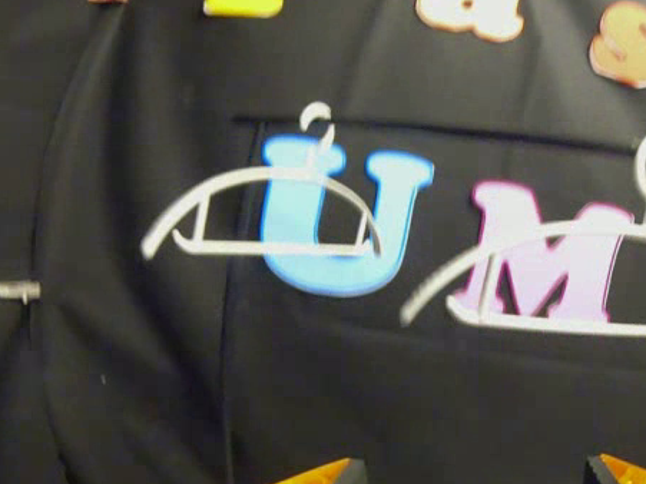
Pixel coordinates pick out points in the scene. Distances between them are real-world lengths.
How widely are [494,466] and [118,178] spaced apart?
41.36 inches

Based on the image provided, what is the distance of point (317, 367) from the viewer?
0.87 meters

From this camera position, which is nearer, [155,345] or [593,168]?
[593,168]

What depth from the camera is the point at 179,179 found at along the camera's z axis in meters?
0.90

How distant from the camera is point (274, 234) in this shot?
2.888 feet

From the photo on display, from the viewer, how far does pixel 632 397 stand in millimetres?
724

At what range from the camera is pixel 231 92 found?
87.8cm

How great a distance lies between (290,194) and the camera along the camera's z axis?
0.87m

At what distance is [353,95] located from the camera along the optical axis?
0.84m

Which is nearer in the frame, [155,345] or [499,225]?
[499,225]

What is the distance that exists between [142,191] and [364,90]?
0.51 meters

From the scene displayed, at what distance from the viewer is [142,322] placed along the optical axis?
939 mm

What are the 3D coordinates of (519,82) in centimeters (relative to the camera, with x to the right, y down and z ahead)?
(36.9, -37.1, 80.3)

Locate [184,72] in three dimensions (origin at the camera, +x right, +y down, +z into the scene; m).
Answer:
(-0.321, -0.394, 0.892)

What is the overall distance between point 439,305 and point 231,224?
437 millimetres

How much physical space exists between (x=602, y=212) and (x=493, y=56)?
1.396 feet

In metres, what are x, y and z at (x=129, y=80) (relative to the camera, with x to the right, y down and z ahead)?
(-0.462, -0.391, 0.913)

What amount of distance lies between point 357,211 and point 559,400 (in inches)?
23.03

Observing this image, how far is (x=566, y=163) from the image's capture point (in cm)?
77.7

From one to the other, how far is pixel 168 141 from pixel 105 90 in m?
0.24
